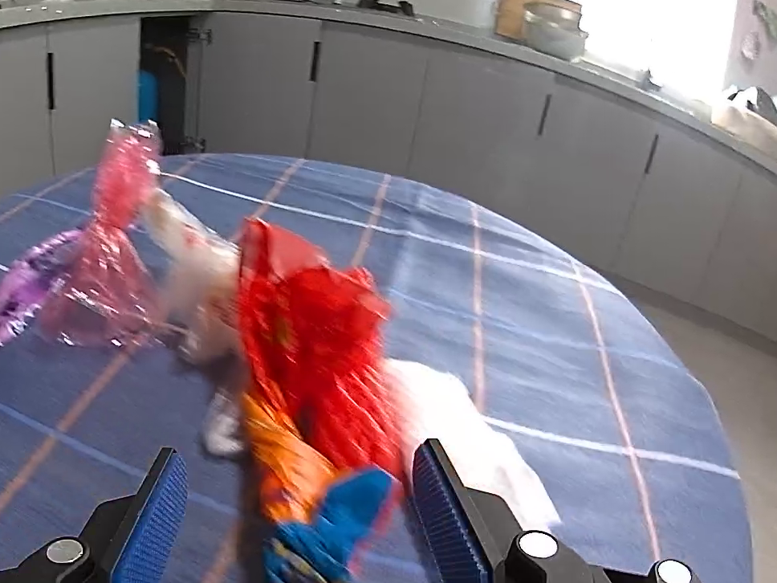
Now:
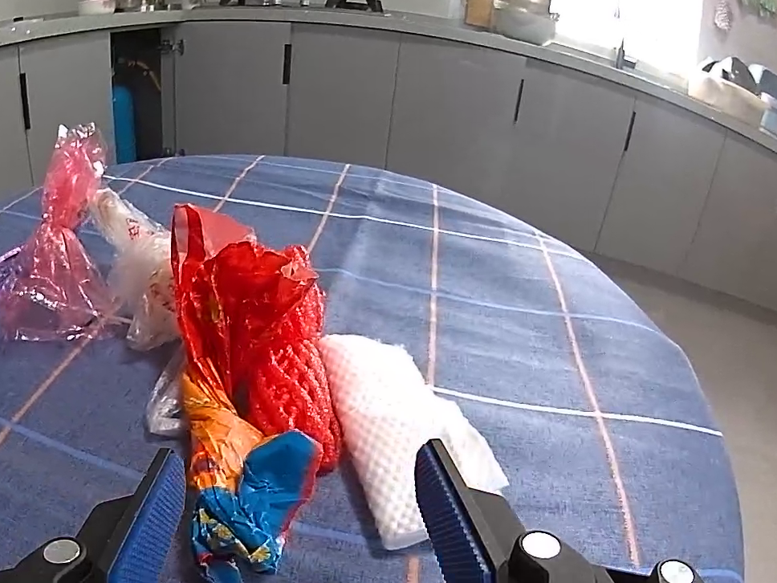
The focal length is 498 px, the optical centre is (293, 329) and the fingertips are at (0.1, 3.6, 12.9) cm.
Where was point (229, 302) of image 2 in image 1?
[300, 326]
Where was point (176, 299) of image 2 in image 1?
[240, 316]
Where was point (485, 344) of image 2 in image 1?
[528, 375]
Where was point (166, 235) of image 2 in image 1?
[226, 247]
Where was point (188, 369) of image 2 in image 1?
[250, 389]
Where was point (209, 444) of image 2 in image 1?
[281, 472]
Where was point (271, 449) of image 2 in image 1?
[352, 485]
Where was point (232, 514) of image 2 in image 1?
[313, 549]
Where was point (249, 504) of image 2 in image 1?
[328, 538]
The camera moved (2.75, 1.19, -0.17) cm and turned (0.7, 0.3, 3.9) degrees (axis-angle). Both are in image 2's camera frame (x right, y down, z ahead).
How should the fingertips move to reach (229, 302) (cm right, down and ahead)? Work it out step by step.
Match in image 1: (300, 326)
Lens distortion: small
Corrected for the turn = (300, 326) rotated by (-0.7, -0.3, -3.9) degrees = (297, 332)
Disparity in x = 297 - 229 = 68 px
Pixels from centre = 297 - 293 = 4 px
Depth = (focal length × move right - pixels from centre × move ahead) / disparity = (498 × 2.75 - 4 × (-0.17)) / 68 = (1369.5 - (-0.68)) / 68 = 1370.18 / 68 = 20.1 cm
Right of the camera = (x - centre x) × depth / focal length = (229 - 293) × 20.1 / 498 = -2.6 cm
Down from the camera = (y - centre y) × depth / focal length = (302 - 329) × 20.1 / 498 = -1.1 cm
Offset = (right, down, depth) - fingertips = (-2.6, -1.1, 20.1) - (0.1, 3.6, 12.9) = (-2.7, -4.7, 7.2) cm
Would closing now pinch that exact spot? no
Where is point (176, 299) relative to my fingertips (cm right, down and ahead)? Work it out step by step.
Match in image 1: (240, 316)
Lens distortion: small
Corrected for the turn = (240, 316) rotated by (-0.7, -0.3, -3.9) degrees = (237, 326)
Disparity in x = 237 - 176 = 61 px
Pixels from centre = 237 - 293 = -56 px
Depth = (focal length × move right - pixels from centre × move ahead) / disparity = (498 × 2.75 - (-56) × (-0.17)) / 61 = (1369.5 - 9.52) / 61 = 1359.98 / 61 = 22.3 cm
Right of the camera = (x - centre x) × depth / focal length = (176 - 293) × 22.3 / 498 = -5.2 cm
Down from the camera = (y - centre y) × depth / focal length = (299 - 329) × 22.3 / 498 = -1.3 cm
Offset = (right, down, depth) - fingertips = (-5.2, -1.3, 22.3) - (0.1, 3.6, 12.9) = (-5.3, -4.9, 9.4) cm
Would closing now pinch that exact spot? no
